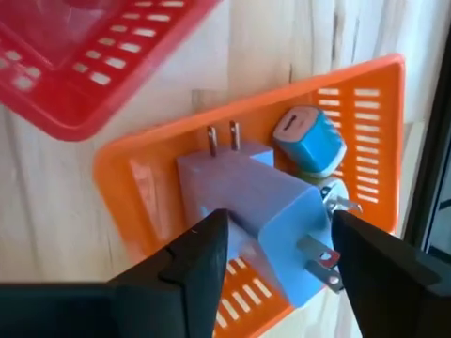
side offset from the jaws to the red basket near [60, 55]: left 8.8 cm
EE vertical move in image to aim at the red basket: up
